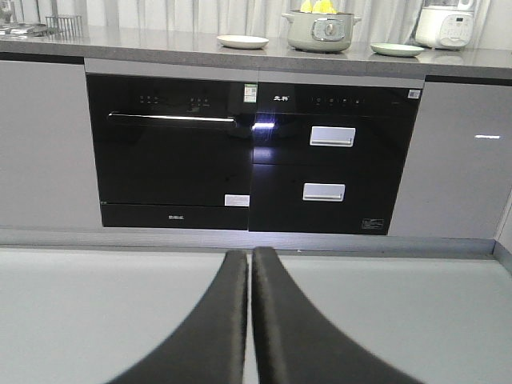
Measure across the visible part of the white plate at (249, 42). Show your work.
Actual size ≈ 17.6 cm
Edges: (220, 42), (268, 42)
Size in pixels = 268 - 220 = 48 px
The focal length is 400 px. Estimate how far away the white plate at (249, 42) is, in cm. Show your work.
Distance = focal length * actual size / size in pixels = 400 * 17.6 / 48 = 146.7 cm
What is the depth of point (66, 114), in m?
1.394
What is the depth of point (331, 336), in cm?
7.3
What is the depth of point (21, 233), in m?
1.604
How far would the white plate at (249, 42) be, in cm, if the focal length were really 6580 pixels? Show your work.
Distance = focal length * actual size / size in pixels = 6580 * 17.6 / 48 = 2412.7 cm
